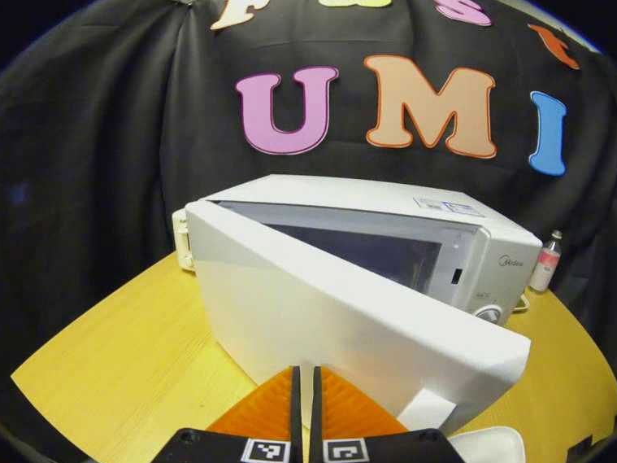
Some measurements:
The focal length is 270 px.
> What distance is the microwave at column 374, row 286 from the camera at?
126 mm
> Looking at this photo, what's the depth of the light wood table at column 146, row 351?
315 mm
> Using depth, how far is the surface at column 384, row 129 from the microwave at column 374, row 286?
580 mm
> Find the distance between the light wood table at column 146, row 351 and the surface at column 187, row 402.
134 mm
